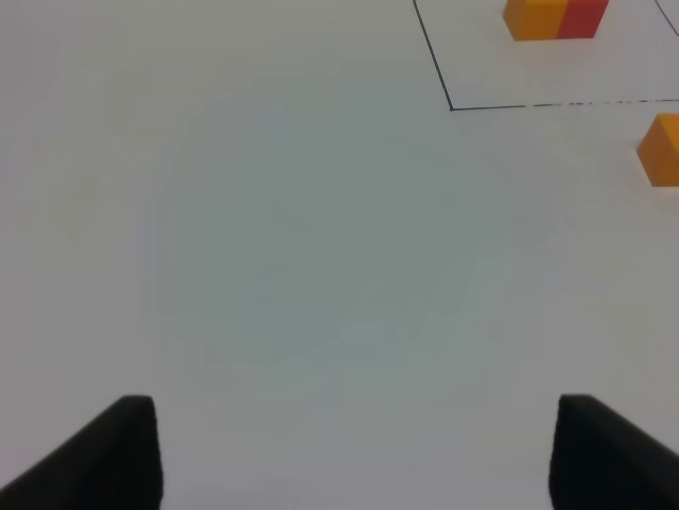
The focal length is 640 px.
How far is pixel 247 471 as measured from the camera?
33.1 centimetres

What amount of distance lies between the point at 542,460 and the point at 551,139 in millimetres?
262

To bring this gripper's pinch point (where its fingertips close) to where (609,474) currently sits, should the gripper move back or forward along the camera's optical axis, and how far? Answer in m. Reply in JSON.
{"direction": "back", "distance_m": 0.022}

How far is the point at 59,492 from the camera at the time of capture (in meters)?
0.09

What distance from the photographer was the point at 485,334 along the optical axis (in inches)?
15.42

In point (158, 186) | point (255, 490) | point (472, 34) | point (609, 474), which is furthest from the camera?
point (472, 34)

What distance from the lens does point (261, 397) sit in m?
0.36

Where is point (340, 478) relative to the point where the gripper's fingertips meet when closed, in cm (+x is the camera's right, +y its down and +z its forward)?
(-0.6, 8.3, 20.9)

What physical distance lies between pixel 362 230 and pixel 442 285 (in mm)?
67

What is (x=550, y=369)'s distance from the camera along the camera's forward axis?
0.38 m

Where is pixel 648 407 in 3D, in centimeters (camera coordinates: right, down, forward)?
(17.3, 8.5, 37.1)

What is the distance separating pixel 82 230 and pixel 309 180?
0.15 meters

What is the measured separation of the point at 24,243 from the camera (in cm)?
40.7

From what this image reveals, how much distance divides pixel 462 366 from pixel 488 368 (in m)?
0.02

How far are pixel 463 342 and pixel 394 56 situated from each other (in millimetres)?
280

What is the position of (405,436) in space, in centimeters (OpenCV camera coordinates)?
(3.3, 9.6, 34.9)

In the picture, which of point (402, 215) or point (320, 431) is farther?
point (402, 215)

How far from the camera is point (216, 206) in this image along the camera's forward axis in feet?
1.44

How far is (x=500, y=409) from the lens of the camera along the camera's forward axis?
0.36 m

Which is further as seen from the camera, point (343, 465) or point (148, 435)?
point (343, 465)

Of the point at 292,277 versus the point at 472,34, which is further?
the point at 472,34

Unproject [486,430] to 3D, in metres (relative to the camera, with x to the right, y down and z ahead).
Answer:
(0.077, 0.094, 0.355)

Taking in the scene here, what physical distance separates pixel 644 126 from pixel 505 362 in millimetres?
264

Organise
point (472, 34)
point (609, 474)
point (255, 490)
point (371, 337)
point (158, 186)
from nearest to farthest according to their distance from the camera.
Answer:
point (609, 474)
point (255, 490)
point (371, 337)
point (158, 186)
point (472, 34)

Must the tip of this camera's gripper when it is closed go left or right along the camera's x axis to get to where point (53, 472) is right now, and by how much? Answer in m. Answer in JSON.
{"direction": "left", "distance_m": 0.046}

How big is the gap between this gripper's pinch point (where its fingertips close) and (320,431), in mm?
232

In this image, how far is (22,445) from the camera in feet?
1.08
